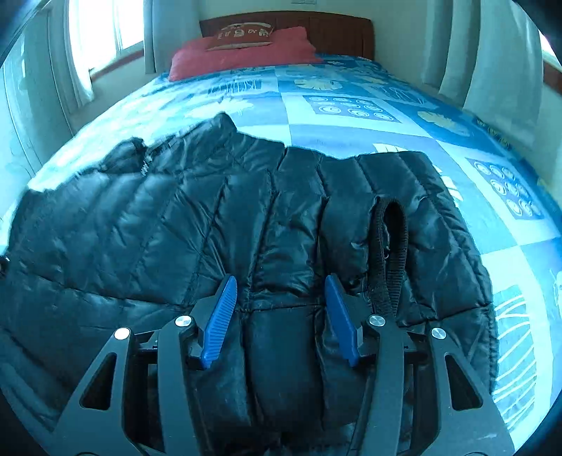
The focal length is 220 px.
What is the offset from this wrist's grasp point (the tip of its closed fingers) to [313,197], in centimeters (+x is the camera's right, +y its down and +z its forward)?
(2.0, -5.6, 1.2)

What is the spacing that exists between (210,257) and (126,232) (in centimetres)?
6.7

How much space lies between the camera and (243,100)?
386 mm

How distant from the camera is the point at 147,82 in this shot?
112.7 cm

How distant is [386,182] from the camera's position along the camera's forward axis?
0.148 m

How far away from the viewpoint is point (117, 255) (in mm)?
111

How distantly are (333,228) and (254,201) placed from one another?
54 millimetres

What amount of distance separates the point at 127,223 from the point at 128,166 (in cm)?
12.7

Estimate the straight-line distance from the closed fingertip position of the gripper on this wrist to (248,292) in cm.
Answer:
2.7

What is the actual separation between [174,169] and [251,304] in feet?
0.521

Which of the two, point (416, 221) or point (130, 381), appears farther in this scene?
point (416, 221)

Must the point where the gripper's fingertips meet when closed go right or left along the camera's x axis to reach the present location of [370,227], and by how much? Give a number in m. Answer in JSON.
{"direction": "right", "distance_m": 0.053}

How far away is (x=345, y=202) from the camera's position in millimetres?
142

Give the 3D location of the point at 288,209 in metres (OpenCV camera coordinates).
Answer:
(0.004, -0.011, 0.136)

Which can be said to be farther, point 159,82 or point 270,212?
point 159,82

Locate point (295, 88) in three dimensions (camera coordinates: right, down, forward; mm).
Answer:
(34, -340, 449)

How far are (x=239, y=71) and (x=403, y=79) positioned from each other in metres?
0.741

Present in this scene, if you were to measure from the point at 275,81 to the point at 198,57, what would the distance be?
2.219 feet

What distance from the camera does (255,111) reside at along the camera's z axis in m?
0.332

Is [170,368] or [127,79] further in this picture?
[127,79]

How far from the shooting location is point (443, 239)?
106mm

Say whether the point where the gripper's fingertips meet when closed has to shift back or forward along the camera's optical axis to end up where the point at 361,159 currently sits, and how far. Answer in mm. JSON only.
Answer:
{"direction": "forward", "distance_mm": 41}

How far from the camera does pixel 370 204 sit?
0.133 m

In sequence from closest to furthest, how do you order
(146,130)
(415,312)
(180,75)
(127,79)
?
(415,312), (146,130), (180,75), (127,79)

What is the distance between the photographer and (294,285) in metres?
0.110

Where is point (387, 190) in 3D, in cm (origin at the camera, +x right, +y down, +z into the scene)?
(7.7, -2.7, 14.2)

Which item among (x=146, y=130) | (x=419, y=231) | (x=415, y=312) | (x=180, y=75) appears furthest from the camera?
(x=180, y=75)
